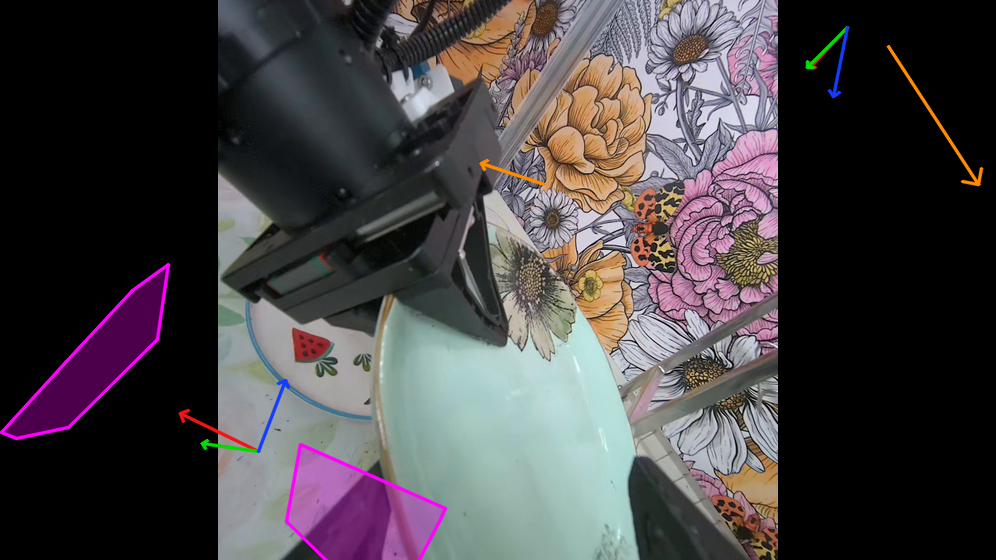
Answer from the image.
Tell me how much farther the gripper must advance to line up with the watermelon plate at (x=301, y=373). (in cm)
~15.3 centimetres

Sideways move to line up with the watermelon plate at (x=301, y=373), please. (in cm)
Left 17.7 centimetres

